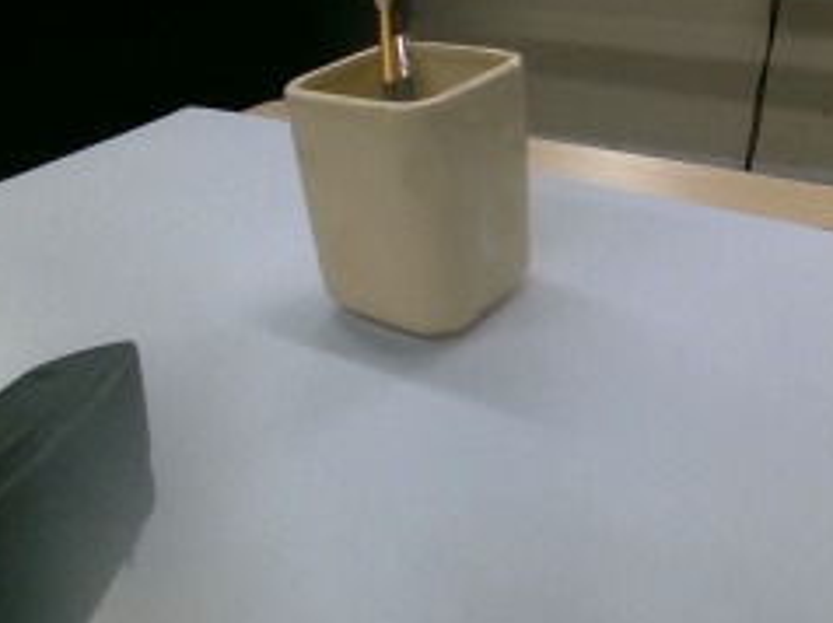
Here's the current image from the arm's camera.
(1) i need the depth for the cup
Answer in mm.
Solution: 293 millimetres
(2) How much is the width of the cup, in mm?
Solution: 97 millimetres
